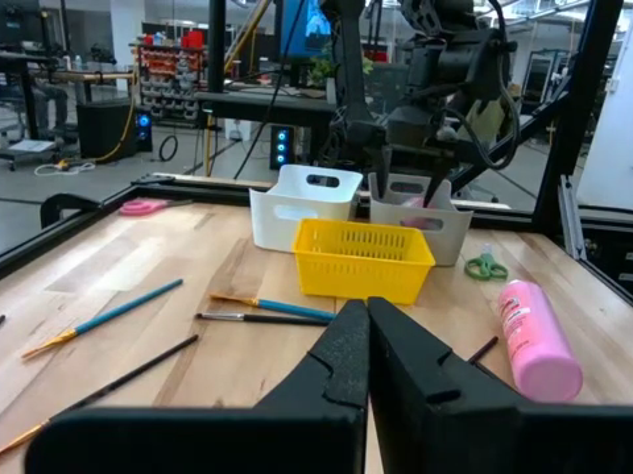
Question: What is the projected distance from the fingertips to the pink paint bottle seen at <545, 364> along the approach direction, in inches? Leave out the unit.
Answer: 6.9

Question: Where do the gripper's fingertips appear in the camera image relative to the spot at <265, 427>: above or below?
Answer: above

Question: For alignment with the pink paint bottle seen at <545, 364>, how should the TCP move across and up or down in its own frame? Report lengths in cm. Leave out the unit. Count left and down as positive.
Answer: (-15.7, 14.3)

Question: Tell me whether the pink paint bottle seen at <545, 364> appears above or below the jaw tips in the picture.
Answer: below

